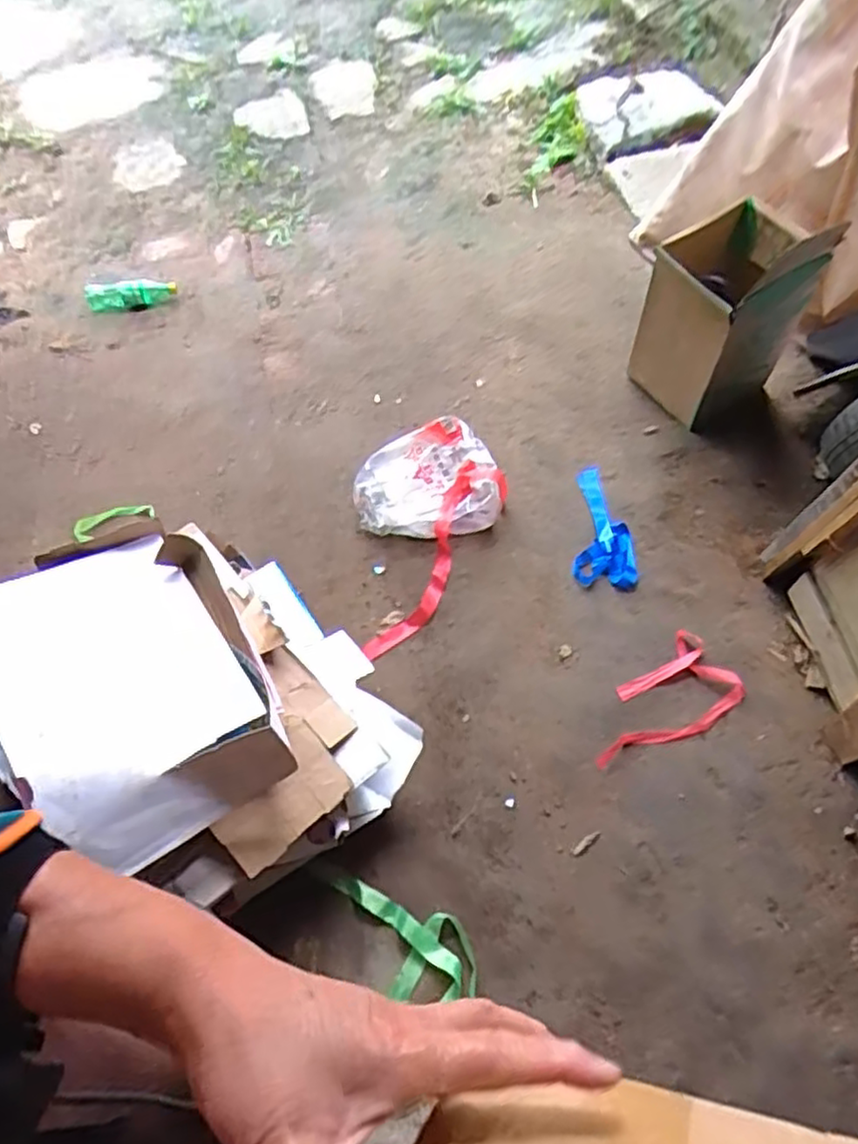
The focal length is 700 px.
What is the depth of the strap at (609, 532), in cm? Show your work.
Opposite edges: (595, 467), (587, 588)
Physical size: about 25.1 cm
Size in the image = sqrt((595 - 587)^2 + (588 - 467)^2) = 121 px
Depth = focal length * physical size / size in the image = 700 * 25.1 / 121 = 145.2 cm
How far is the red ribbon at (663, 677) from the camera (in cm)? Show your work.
Opposite edges: (599, 768), (712, 665)
Physical size: about 27.0 cm
Size in the image = sqrt((712 - 599)^2 + (768 - 665)^2) = 153 px
Depth = focal length * physical size / size in the image = 700 * 27.0 / 153 = 123.5 cm
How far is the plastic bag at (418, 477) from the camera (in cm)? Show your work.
Opposite edges: (352, 501), (502, 502)
Physical size: about 30.9 cm
Size in the image = sqrt((502 - 352)^2 + (502 - 501)^2) = 150 px
Depth = focal length * physical size / size in the image = 700 * 30.9 / 150 = 144.2 cm
